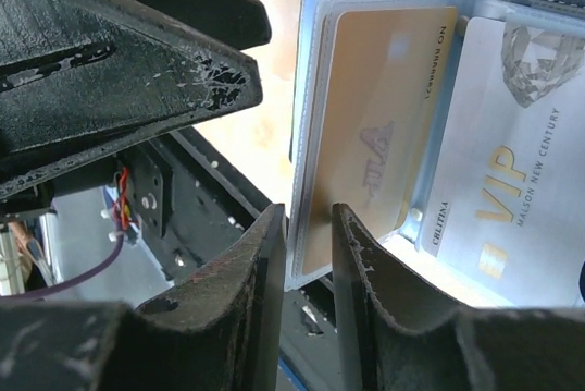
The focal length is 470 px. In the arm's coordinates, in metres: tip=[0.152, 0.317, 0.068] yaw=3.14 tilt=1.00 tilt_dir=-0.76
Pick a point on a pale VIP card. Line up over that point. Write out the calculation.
Pale VIP card: pixel (556, 90)
Going straight down, the gripper lands at: (385, 187)
Error right in the picture ≈ 0.053 m
Error up in the picture ≈ 0.040 m
Picture right, in the arm's axes = (cos(yaw), sin(yaw)) = (cos(3.14), sin(3.14)) = (-1.000, 0.002)
Picture up, in the arm's axes = (-sin(yaw), cos(yaw)) = (-0.002, -1.000)
Move = error right × picture right + error up × picture up = 0.053 × (-1.000, 0.002) + 0.040 × (-0.002, -1.000) = (-0.053, -0.040) m
Goal = tip + move = (0.152, 0.317) + (-0.053, -0.040) = (0.099, 0.277) m
Distance to move = √((-0.053)² + (-0.040)²) = 0.066 m
Already lined up (within 0.02 m)? 0.066 ≥ 0.02, so no
